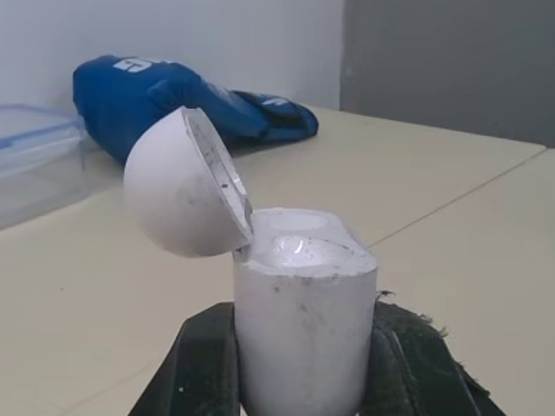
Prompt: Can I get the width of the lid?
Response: about 1.5cm

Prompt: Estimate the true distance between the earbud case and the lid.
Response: about 2.6cm

